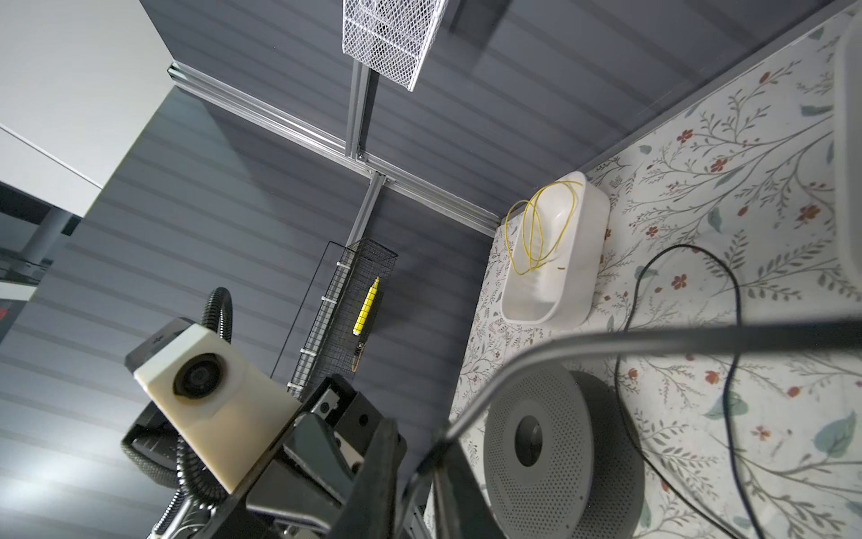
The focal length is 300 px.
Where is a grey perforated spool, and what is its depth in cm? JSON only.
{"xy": [573, 497], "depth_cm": 29.3}
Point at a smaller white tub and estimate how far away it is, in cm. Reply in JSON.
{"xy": [546, 296], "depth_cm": 55.0}
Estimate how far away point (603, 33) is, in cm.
40.4
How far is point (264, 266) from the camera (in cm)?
74.9
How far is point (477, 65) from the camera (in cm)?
50.4
